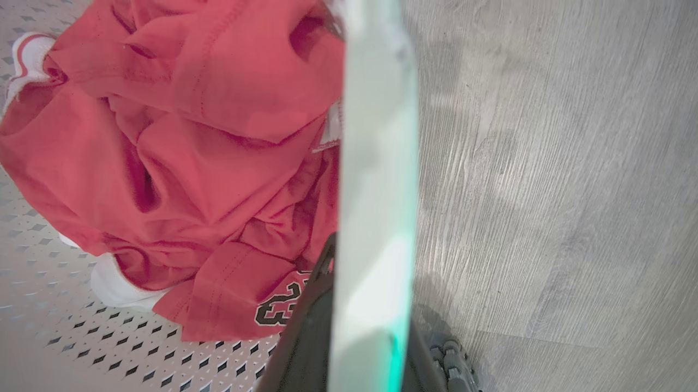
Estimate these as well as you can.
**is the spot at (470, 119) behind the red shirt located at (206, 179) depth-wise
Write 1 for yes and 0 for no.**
1

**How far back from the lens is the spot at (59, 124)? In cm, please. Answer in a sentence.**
The camera's distance to the spot at (59, 124) comes out to 15.2 cm.

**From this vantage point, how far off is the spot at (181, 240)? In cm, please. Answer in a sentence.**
The estimated depth of the spot at (181, 240) from the camera is 17.4 cm.

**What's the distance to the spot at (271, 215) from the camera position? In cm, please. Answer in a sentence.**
The z-distance from the camera to the spot at (271, 215) is 16.7 cm.

